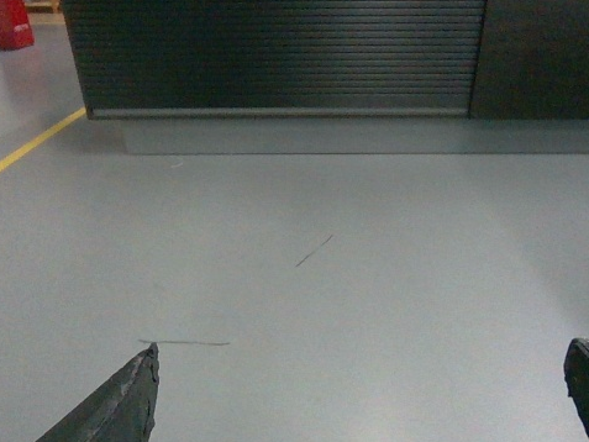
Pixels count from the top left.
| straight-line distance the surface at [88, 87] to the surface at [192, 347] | 1.11 metres |
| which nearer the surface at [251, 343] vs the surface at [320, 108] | The surface at [251, 343] |
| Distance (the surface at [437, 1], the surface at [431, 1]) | 0.02 metres |
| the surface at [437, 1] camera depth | 1.53 metres |
